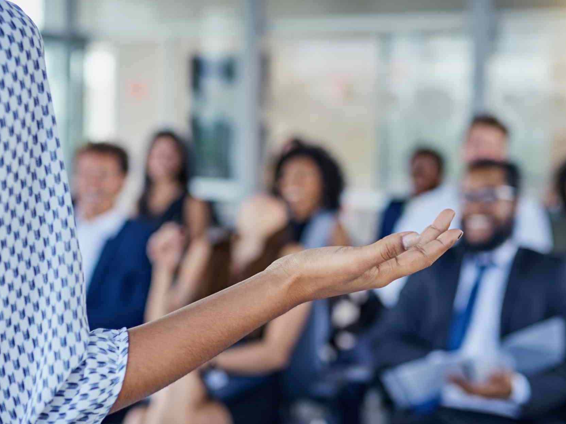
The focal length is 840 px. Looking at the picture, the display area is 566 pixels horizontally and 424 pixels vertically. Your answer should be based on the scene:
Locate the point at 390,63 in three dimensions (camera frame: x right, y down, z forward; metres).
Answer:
(0.89, -1.23, 6.98)

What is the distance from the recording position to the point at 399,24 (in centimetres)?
693

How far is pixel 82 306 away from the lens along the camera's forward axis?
875mm

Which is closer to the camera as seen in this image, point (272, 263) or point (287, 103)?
point (272, 263)

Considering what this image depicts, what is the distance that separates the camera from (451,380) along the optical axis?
3264mm

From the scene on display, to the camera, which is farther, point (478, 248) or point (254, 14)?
point (254, 14)

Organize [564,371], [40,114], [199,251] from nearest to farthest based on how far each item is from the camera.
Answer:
[40,114]
[564,371]
[199,251]

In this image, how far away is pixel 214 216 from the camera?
6746 millimetres

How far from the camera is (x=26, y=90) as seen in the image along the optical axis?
88 centimetres

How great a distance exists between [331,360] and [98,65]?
16.5ft

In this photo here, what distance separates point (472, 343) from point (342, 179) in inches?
77.6

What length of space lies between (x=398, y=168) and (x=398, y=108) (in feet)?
1.62

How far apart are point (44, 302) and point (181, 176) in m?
4.52

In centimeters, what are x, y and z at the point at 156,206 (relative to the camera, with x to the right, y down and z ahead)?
(-79, -3, 525)

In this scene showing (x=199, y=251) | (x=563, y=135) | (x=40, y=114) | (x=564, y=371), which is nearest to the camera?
(x=40, y=114)

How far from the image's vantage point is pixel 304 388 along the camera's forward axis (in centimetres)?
380

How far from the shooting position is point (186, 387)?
3356mm

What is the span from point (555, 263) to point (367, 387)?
4.12 feet

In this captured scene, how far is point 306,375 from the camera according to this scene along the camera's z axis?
3.80m

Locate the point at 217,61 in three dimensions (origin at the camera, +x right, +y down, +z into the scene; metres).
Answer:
(-0.60, -1.38, 7.68)

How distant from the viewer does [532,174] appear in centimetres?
641

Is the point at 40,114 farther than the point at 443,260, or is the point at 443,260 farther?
the point at 443,260

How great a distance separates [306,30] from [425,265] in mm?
6625
